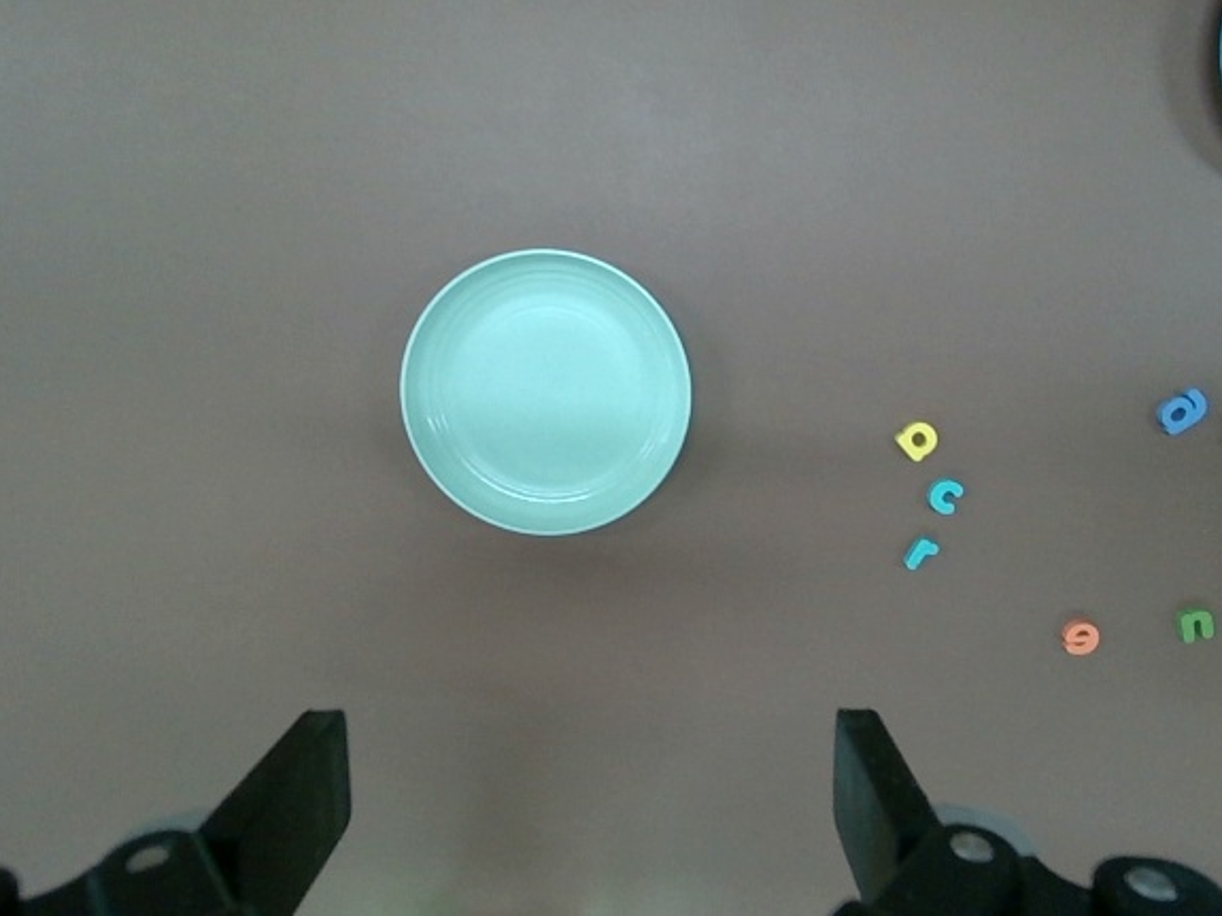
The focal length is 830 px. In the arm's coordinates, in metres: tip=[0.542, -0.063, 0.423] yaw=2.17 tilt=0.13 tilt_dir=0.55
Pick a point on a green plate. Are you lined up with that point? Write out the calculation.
Green plate: pixel (547, 379)
Going straight down, the gripper lands at: (635, 371)
Offset right in the picture ≈ -0.062 m
Offset up in the picture ≈ -0.005 m
Picture right, in the arm's axes = (cos(yaw), sin(yaw)) = (cos(2.17), sin(2.17)) = (-0.564, 0.826)
Picture up, in the arm's axes = (-sin(yaw), cos(yaw)) = (-0.826, -0.564)
Move = offset right × picture right + offset up × picture up = -0.062 × (-0.564, 0.826) + (-0.005) × (-0.826, -0.564) = (0.039, -0.048) m
New position = tip + move = (0.542, -0.063) + (0.039, -0.048) = (0.581, -0.111) m
Length of the move = √(0.039² + (-0.048)²) = 0.062 m
Lined up (within 0.02 m)? 0.062 ≥ 0.02, so no
